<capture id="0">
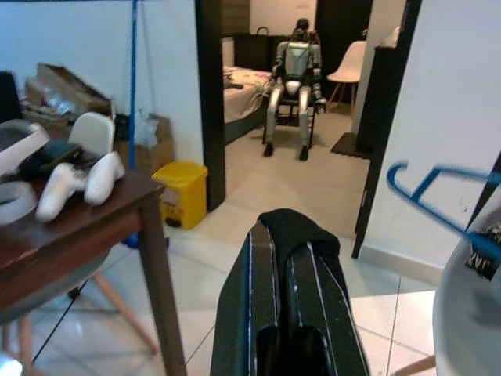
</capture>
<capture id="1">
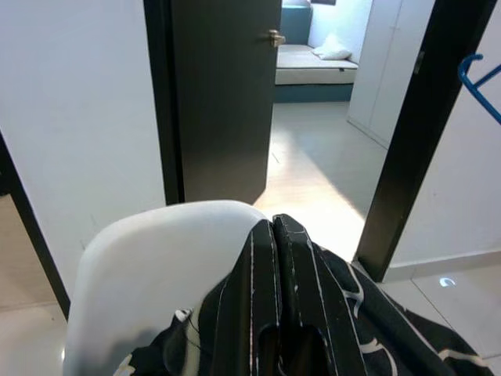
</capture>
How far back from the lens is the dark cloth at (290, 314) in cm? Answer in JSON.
{"value_cm": 6.8}
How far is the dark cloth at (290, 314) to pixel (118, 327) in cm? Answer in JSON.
{"value_cm": 36.6}
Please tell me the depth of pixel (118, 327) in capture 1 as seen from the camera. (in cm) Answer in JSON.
{"value_cm": 36.6}
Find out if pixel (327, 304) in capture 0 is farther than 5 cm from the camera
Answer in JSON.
{"value": true}
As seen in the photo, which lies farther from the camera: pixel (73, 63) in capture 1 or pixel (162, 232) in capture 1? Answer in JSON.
{"value": "pixel (73, 63) in capture 1"}
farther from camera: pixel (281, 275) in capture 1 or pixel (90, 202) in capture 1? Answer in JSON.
{"value": "pixel (90, 202) in capture 1"}
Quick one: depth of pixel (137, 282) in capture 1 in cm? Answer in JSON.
{"value_cm": 37.3}
